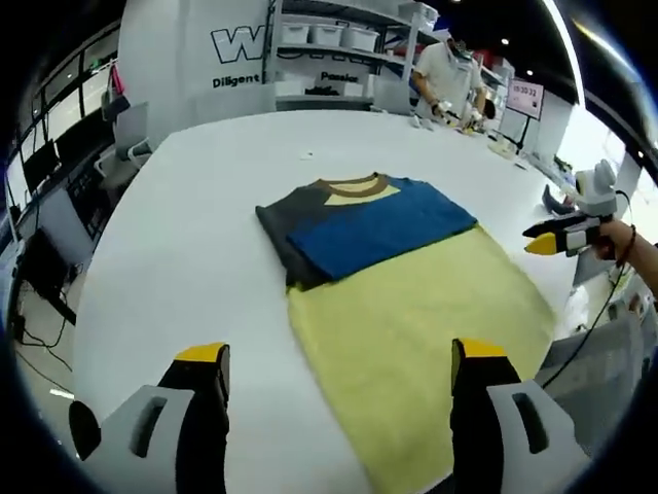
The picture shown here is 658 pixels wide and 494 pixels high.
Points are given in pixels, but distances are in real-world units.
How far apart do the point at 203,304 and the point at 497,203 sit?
0.631 meters

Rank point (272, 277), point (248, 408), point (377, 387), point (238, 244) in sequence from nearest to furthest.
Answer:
point (248, 408), point (377, 387), point (272, 277), point (238, 244)

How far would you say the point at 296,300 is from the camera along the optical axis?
0.211 m

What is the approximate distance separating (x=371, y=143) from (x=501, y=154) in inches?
39.58

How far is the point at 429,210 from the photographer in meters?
0.347

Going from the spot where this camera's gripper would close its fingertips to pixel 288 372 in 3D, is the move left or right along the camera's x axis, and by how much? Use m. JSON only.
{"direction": "left", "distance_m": 0.036}

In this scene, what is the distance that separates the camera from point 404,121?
3.154 ft

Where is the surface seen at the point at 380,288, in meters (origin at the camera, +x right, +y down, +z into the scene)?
(0.051, 0.045, 0.231)

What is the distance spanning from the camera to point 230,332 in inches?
7.05

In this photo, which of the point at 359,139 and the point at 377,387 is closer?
the point at 377,387

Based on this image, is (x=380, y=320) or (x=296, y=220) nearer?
(x=380, y=320)

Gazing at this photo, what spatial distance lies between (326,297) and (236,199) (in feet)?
0.748

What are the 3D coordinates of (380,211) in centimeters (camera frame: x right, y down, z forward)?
(7.2, -5.5, 32.8)

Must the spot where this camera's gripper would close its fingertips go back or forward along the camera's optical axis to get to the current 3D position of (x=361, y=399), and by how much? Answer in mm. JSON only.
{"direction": "forward", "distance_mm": 25}

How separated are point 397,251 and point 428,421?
201 mm

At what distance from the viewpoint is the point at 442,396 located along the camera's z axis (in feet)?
0.488

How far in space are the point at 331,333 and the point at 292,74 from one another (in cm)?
239.2

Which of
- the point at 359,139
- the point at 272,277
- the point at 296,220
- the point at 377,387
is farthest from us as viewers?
the point at 359,139

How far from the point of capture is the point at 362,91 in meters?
1.985

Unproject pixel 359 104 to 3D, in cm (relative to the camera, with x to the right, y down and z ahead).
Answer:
(30.3, -170.1, 219.4)

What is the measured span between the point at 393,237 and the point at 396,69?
10.904 feet

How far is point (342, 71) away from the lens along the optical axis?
2128 millimetres

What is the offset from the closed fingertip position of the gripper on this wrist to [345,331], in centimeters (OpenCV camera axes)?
(1.4, 2.8, 6.9)

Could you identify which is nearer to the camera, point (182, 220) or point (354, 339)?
point (354, 339)

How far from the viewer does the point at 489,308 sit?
22.1 centimetres

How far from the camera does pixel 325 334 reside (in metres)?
0.189

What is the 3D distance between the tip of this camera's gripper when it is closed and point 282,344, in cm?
8.0
